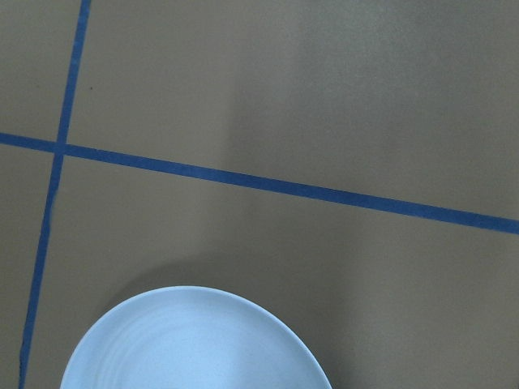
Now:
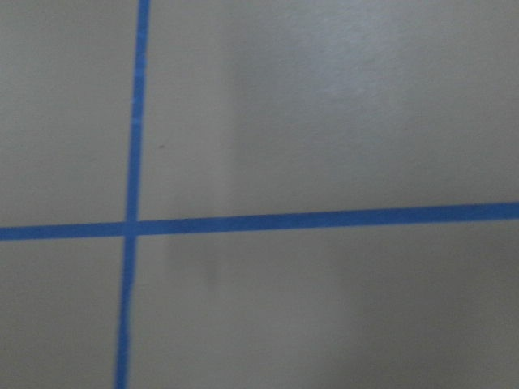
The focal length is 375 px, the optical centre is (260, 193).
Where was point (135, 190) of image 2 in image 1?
[67, 119]
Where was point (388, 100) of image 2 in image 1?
[268, 87]
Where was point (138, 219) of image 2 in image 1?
[66, 142]
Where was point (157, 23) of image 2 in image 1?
out of view
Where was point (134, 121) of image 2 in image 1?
[73, 61]
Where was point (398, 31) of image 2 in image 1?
[289, 30]
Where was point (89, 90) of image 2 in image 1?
[41, 26]
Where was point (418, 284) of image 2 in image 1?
[255, 229]
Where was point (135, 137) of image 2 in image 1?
[73, 75]
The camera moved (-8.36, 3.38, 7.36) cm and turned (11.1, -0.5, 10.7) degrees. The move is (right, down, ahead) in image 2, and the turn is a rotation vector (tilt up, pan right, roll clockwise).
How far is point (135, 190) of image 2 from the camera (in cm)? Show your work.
In image 1: (67, 119)
Lens distortion: small
Without the rotation = (67, 119) rotated by (-11.1, 0.5, -10.7) degrees = (69, 228)
Disparity in x = 69 - 135 = -66 px
Pixels from centre = 69 - 260 = -191 px
Depth = (focal length * move right - pixels from centre * move ahead) / disparity = (375 * (-8.36) - (-191) * 7.36) / (-66) = (-3135 - (-1405.76)) / (-66) = -1729.24 / (-66) = 26.2 cm
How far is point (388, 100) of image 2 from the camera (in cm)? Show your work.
In image 1: (268, 87)
Lens distortion: small
Without the rotation = (268, 87) rotated by (-11.1, 0.5, -10.7) degrees = (258, 162)
Disparity in x = 258 - 388 = -130 px
Pixels from centre = 258 - 260 = -2 px
Depth = (focal length * move right - pixels from centre * move ahead) / disparity = (375 * (-8.36) - (-2) * 7.36) / (-130) = (-3135 - (-14.72)) / (-130) = -3120.28 / (-130) = 24.0 cm
